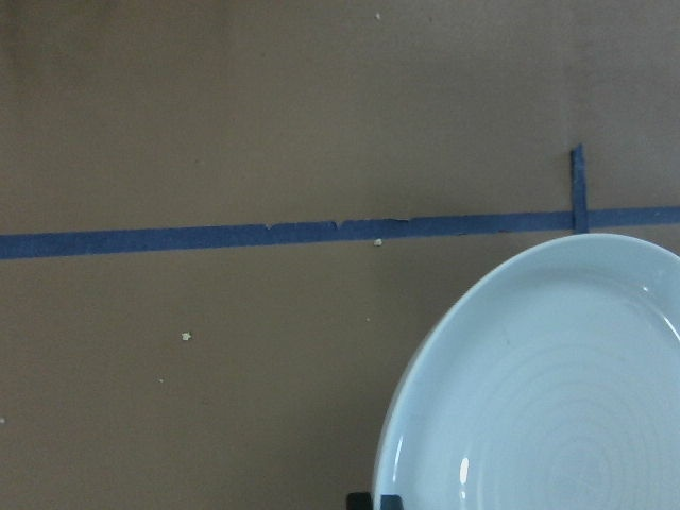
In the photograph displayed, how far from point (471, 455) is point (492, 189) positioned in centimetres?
13.3

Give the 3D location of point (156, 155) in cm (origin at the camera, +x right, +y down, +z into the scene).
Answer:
(-8.0, -4.4, 21.5)

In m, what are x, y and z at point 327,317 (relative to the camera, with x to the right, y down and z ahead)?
(-0.006, 0.027, 0.229)

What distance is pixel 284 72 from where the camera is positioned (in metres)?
0.231

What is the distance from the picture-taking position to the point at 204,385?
0.215 meters

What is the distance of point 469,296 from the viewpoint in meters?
0.180

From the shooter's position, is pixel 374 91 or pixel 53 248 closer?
pixel 53 248

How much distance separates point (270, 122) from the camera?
0.228m

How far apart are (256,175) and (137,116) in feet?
0.184

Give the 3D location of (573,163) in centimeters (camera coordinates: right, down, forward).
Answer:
(12.6, -5.1, 26.7)

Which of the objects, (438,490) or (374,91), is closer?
(438,490)

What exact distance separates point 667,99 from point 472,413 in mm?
229

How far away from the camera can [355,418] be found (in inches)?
9.02

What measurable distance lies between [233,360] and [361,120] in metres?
0.127

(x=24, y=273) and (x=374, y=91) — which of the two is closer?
(x=24, y=273)

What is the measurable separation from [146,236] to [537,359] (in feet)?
0.553

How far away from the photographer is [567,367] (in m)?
0.197

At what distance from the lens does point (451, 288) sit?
24.5cm

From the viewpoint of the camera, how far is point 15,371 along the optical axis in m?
0.197

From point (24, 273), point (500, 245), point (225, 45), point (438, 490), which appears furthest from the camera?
point (500, 245)

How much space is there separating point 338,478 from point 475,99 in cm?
19.8

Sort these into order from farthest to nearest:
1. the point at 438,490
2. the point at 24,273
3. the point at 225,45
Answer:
the point at 225,45, the point at 24,273, the point at 438,490

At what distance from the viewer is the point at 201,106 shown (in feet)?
0.724
